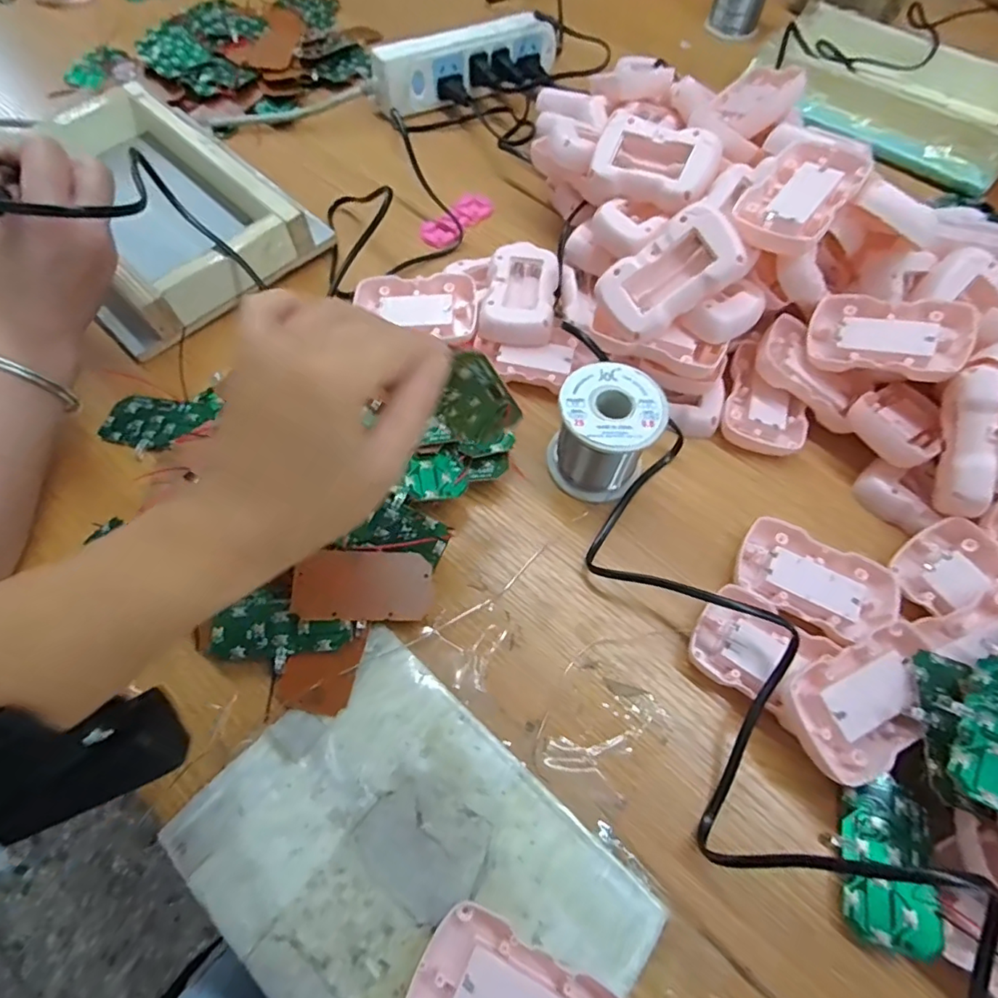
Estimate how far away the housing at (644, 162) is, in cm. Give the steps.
Opposite edges: (593, 153), (712, 181)
Actual size ≈ 8.7 cm
Size in the image = √((712 - 593)² + (181 - 153)²) = 122 px
Focal length ≈ 550 px
Distance = focal length · actual size / size in the image = 550 · 8.7 / 122 = 39.2 cm
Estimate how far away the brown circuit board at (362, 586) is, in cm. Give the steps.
Opposite edges: (291, 585), (433, 587)
Actual size ≈ 7.9 cm
Size in the image = √((433 - 291)² + (587 - 585)²) = 142 px
Distance = focal length · actual size / size in the image = 550 · 7.9 / 142 = 30.6 cm
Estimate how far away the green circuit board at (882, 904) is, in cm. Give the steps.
Opposite edges: (885, 775), (916, 961)
Actual size ≈ 9.0 cm
Size in the image = √((916 - 885)² + (961 - 775)²) = 189 px
Distance = focal length · actual size / size in the image = 550 · 9.0 / 189 = 26.2 cm
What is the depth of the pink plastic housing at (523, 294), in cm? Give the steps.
Opposite edges: (520, 242), (521, 347)
Actual size ≈ 7.9 cm
Size in the image = √((521 - 520)² + (347 - 242)²) = 105 px
Distance = focal length · actual size / size in the image = 550 · 7.9 / 105 = 41.4 cm
